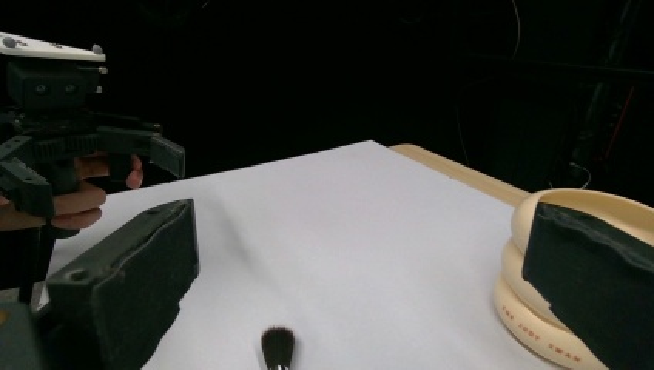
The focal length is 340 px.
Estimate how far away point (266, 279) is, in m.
0.315
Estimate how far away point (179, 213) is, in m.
0.069
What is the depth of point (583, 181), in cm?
141.2
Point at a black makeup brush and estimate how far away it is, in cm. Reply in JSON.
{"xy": [278, 339], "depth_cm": 23.5}
